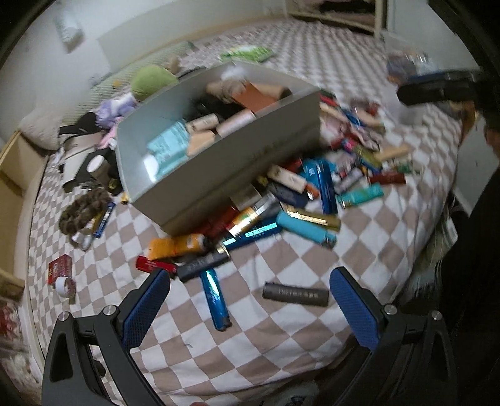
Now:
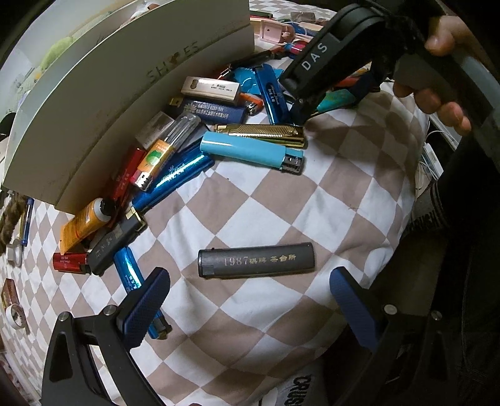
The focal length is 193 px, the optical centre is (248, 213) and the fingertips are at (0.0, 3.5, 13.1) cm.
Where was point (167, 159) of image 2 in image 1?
[254, 223]
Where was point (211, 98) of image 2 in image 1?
[286, 186]
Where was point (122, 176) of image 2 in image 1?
[217, 222]
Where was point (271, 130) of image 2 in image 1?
[320, 217]
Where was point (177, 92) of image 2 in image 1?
[264, 173]
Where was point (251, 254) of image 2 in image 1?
[294, 290]
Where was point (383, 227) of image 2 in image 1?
[376, 289]
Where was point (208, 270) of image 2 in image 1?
[268, 294]
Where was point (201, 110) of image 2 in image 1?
[279, 192]
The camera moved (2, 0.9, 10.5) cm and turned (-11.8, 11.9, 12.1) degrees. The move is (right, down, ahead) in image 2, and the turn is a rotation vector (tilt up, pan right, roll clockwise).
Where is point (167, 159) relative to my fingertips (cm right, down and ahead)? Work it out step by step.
Match in image 1: (254, 223)
Lens distortion: too large to triangulate
Estimated depth ≈ 14.7 cm
Right of the camera ≈ -6.8 cm
Down from the camera ≈ -4.6 cm
From the fingertips = (right, down, depth) - fingertips = (-6.8, -4.6, 14.7) - (0.0, 3.5, 13.1) = (-6.8, -8.1, 1.6) cm
Between the fingers? no
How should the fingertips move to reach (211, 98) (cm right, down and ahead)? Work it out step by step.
Match in image 1: (286, 186)
Lens distortion: too large to triangulate
Estimated depth ≈ 15.5 cm
Right of the camera ≈ -3.5 cm
Down from the camera ≈ -10.8 cm
From the fingertips = (right, down, depth) - fingertips = (-3.5, -10.8, 15.5) - (0.0, 3.5, 13.1) = (-3.5, -14.3, 2.4) cm
Between the fingers? no
